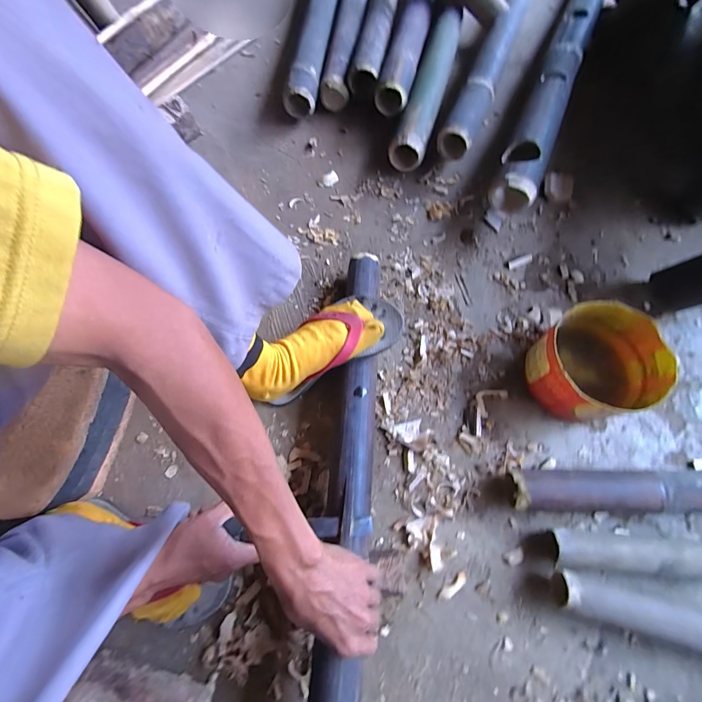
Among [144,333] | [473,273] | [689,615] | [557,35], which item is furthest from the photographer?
[557,35]

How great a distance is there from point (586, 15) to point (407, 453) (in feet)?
2.971

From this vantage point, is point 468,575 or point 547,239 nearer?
point 468,575

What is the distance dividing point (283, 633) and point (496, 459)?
354mm

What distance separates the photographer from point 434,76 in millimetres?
677

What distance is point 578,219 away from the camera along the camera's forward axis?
62.5cm

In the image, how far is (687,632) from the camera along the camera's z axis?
396mm

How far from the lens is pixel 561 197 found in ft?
2.085

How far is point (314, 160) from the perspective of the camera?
698 millimetres

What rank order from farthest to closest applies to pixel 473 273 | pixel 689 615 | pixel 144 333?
1. pixel 473 273
2. pixel 689 615
3. pixel 144 333

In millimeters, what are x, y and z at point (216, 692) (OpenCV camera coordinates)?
(-160, 406, 418)

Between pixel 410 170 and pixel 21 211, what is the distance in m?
0.631

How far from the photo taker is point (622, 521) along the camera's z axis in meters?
0.469

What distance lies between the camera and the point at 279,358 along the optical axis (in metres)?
0.444

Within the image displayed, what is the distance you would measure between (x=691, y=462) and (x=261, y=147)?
889 mm

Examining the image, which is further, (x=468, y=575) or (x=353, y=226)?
(x=353, y=226)

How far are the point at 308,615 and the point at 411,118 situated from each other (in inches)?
28.95

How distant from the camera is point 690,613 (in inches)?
15.99

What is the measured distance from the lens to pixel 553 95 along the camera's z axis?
1.975 ft

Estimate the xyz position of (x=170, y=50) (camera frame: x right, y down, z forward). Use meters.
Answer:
(-0.399, -0.661, 0.773)

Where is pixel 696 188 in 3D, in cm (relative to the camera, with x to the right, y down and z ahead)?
(60.2, -28.4, 61.1)

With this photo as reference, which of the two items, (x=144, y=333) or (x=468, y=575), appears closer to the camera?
(x=144, y=333)

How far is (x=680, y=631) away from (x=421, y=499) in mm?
309
